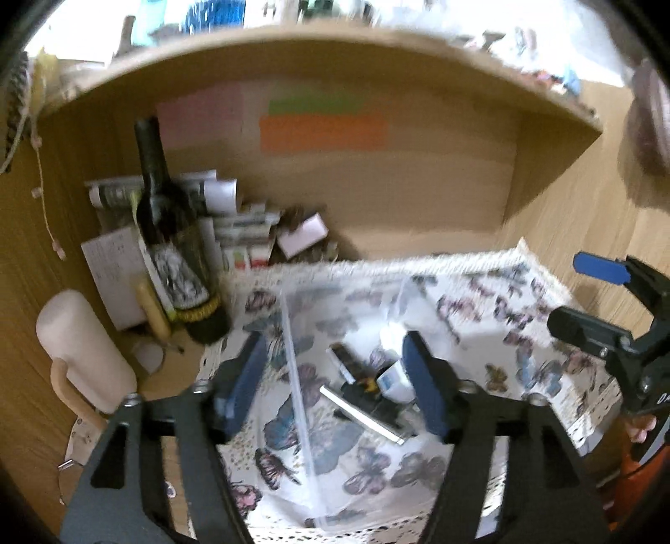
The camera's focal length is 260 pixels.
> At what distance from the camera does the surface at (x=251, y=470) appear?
around 0.177 m
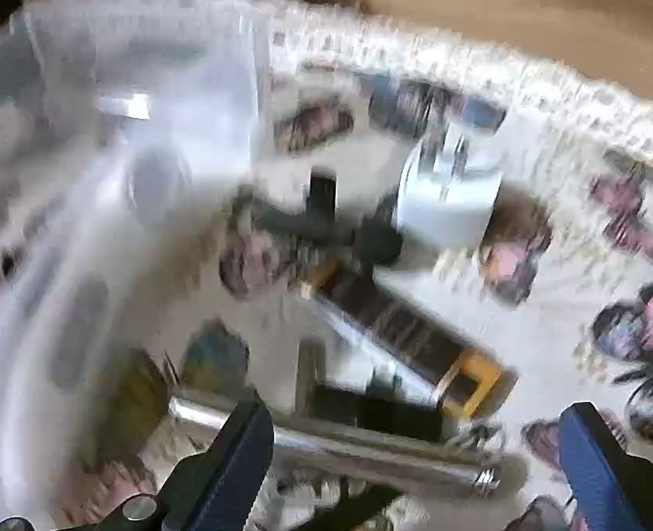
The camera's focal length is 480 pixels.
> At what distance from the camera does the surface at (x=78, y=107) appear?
around 0.264 m
